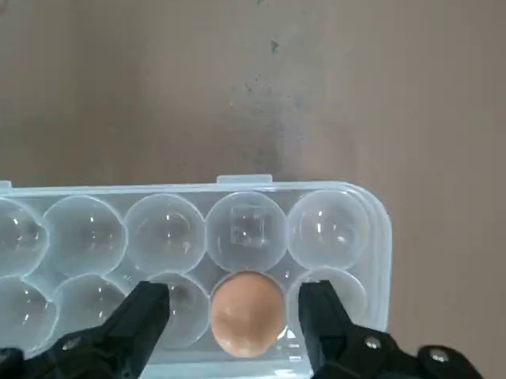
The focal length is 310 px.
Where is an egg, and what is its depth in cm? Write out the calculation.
Pixel: (248, 304)
Edges: (247, 272), (247, 357)
Span in the image = 357 − 272 = 85 px
Physical span ≈ 4.5 cm
Distance from the camera = focal length × physical span ÷ span in the image = 310 × 4.5 ÷ 85 = 16.4 cm
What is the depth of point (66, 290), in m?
0.185
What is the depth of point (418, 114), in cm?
19.9
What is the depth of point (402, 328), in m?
0.215
